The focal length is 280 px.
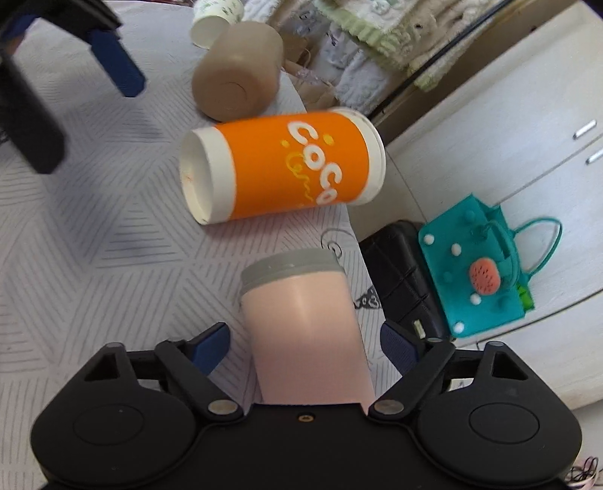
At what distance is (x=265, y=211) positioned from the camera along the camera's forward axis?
0.170 meters

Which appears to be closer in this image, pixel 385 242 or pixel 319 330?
pixel 319 330

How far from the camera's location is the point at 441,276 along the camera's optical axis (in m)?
0.609

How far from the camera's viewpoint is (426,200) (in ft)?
2.571

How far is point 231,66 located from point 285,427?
8.76 inches

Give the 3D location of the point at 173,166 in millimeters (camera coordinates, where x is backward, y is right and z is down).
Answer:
(-177, -93, -69)

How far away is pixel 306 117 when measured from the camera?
17.6cm

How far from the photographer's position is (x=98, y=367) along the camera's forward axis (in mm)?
64

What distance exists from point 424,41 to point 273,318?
0.865 meters

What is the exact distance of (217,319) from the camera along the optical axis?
0.521 ft

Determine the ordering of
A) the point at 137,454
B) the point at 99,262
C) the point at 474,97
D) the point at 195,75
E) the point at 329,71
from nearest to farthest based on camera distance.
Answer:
the point at 137,454
the point at 99,262
the point at 195,75
the point at 474,97
the point at 329,71

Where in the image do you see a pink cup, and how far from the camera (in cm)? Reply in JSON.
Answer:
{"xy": [305, 324], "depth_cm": 12.8}

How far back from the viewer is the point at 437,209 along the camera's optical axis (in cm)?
76.0

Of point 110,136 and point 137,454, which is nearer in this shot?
point 137,454

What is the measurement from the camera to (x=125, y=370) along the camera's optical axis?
0.063 meters

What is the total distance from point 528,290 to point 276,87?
0.709 meters

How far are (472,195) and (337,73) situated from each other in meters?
0.977

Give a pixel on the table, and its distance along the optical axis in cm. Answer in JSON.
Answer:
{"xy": [94, 283], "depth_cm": 12.2}

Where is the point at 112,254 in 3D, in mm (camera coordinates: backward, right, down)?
(-134, -110, -5)
